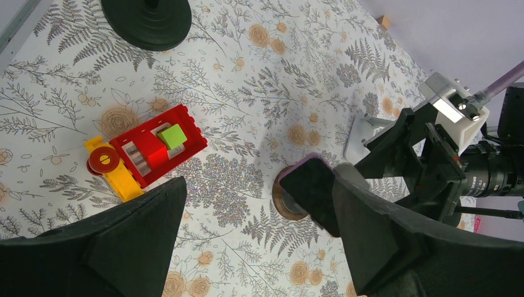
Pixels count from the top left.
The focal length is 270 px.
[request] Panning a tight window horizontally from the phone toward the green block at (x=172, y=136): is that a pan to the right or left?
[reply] Left
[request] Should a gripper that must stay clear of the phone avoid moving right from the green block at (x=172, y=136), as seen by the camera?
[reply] Yes
